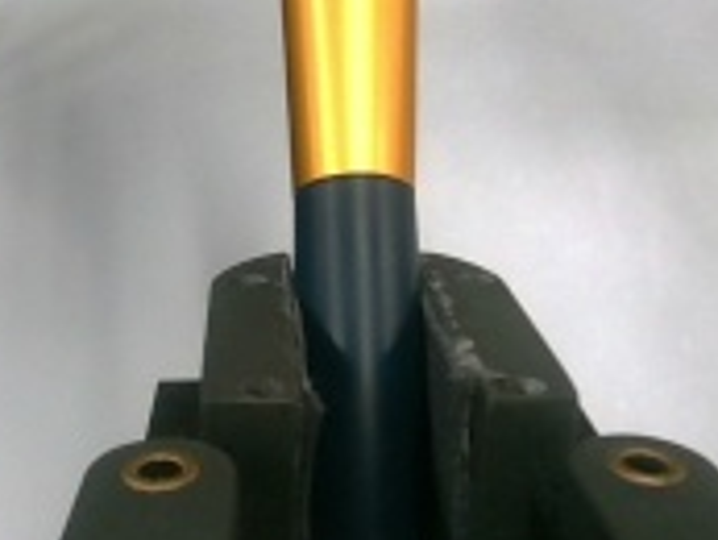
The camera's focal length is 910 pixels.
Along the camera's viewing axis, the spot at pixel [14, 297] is 0.271 m out.
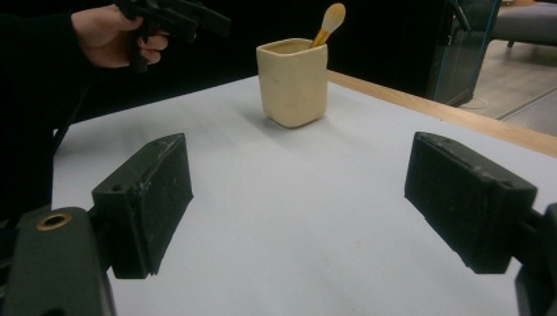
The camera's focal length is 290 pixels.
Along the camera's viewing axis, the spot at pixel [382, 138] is 0.387 m out.
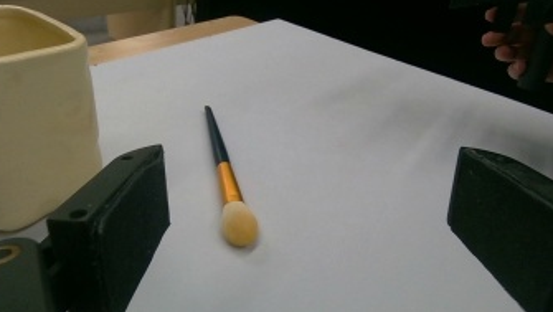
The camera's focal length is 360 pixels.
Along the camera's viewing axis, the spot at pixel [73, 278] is 0.061 m out.
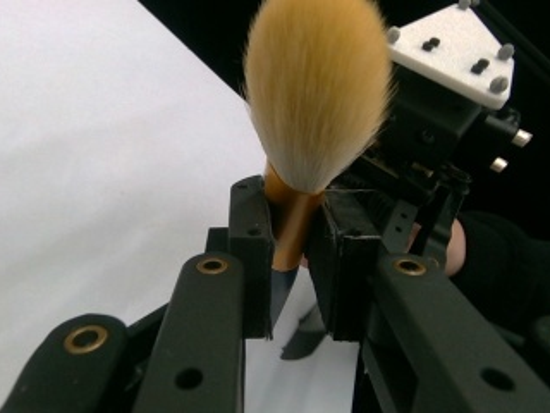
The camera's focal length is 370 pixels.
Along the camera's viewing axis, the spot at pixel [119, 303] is 0.212 m out.
